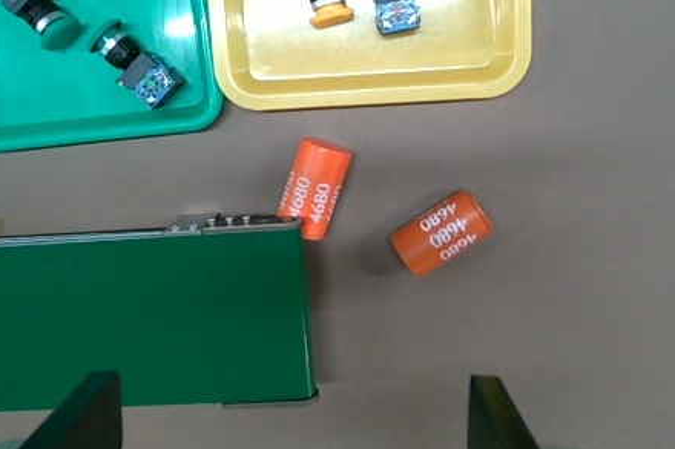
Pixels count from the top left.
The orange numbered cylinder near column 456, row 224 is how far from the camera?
0.512 meters

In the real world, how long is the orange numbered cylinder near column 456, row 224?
0.082 meters

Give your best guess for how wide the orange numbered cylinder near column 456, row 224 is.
0.046 meters

